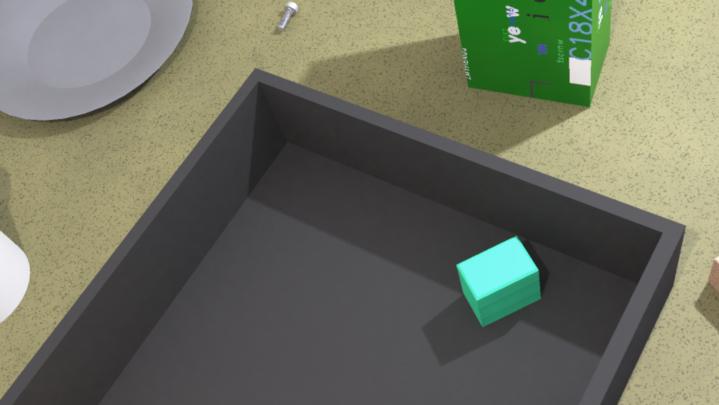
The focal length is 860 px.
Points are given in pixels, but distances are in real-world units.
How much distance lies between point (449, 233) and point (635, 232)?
13.4 cm

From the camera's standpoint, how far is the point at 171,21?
73.3 cm

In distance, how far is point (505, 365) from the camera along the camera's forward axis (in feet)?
1.722

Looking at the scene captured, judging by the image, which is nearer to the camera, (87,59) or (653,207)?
(653,207)

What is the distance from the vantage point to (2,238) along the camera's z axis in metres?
0.619

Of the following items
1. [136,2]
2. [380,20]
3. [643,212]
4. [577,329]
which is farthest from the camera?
[136,2]

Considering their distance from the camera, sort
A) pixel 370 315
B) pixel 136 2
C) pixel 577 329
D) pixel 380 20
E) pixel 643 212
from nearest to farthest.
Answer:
pixel 643 212
pixel 577 329
pixel 370 315
pixel 380 20
pixel 136 2

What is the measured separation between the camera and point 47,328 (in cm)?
61.2

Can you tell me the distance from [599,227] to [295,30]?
1.069ft

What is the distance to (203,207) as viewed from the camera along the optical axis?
0.590 metres

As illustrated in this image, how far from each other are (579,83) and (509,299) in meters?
0.168

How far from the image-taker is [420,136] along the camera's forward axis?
53.8 centimetres

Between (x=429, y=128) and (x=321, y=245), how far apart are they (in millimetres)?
120

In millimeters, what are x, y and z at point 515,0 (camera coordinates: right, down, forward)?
(99, -128, 548)

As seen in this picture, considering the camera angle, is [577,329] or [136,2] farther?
[136,2]

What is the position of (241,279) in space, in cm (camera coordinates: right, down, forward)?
(-8.1, 5.3, 59.6)

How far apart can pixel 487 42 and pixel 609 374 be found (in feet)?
0.834

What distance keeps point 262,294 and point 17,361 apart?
18.0 cm

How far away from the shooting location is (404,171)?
1.914ft

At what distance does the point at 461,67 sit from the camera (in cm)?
65.7

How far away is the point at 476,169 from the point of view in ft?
1.728

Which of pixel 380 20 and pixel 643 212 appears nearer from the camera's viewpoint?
pixel 643 212

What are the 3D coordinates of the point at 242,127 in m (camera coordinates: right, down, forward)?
(-0.080, -0.052, 0.595)
